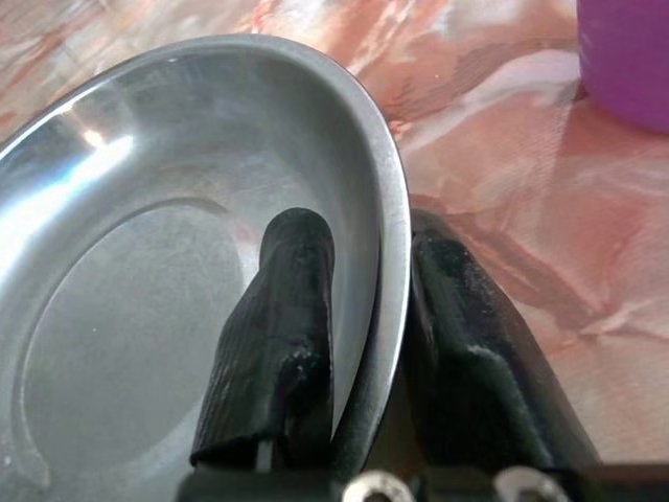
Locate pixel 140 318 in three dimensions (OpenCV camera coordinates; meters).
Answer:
(-0.063, 0.023, 0.137)

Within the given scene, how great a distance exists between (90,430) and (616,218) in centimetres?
15.2

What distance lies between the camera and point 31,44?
0.391 metres

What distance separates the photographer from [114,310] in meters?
0.144

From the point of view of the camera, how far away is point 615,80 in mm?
101

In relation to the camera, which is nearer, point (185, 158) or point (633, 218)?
point (633, 218)

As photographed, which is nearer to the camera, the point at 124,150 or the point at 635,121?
the point at 635,121

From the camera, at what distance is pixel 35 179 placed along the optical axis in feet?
0.544

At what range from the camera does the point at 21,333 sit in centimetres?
15.5

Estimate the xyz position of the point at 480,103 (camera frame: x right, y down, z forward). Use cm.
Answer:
(4.7, -4.7, 13.5)

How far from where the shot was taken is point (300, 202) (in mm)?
135

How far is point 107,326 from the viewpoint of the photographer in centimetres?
14.1

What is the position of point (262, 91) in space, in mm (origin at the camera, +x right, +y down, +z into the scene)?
(-24, -51, 138)

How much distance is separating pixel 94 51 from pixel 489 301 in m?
0.346

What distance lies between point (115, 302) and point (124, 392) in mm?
35

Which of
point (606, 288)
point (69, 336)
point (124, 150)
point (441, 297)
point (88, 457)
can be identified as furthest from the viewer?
point (124, 150)

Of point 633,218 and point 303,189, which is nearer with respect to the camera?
point 633,218

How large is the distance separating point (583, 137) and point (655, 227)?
32 millimetres

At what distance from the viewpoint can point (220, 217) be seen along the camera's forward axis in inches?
5.77

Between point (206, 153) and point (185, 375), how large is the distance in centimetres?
8.4

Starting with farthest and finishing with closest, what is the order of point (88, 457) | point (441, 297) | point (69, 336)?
1. point (69, 336)
2. point (88, 457)
3. point (441, 297)

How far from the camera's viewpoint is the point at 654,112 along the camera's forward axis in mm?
99
